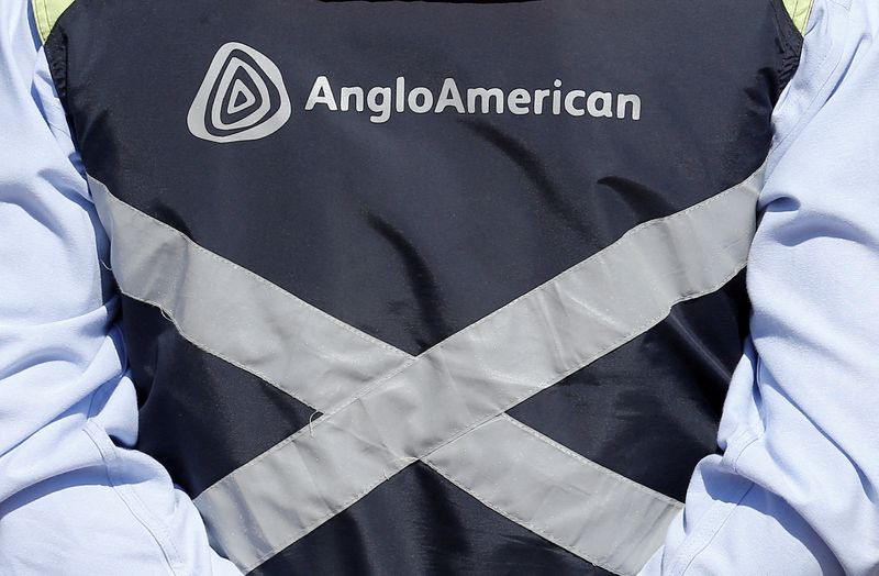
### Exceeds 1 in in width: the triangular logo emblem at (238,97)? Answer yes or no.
Yes.

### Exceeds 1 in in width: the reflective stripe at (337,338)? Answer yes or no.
Yes.

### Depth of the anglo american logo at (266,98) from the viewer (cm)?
99.8

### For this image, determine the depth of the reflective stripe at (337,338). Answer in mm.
1005

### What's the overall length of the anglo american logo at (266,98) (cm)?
24.5

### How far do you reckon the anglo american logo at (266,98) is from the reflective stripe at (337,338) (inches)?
5.5

